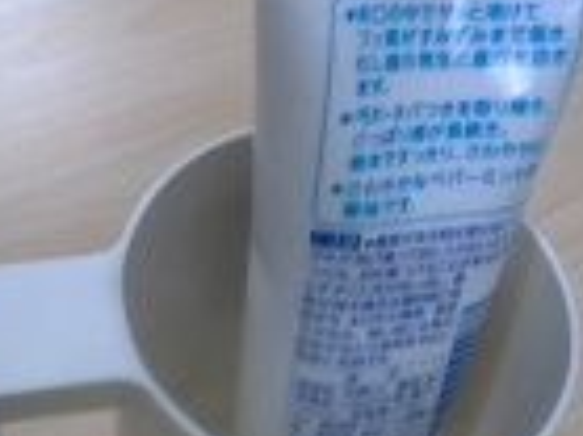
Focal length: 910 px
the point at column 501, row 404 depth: 166 mm
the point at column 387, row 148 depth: 131 mm
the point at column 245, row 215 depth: 172 mm
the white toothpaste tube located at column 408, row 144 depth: 132 mm
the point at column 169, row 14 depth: 339 mm
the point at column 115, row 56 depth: 319 mm
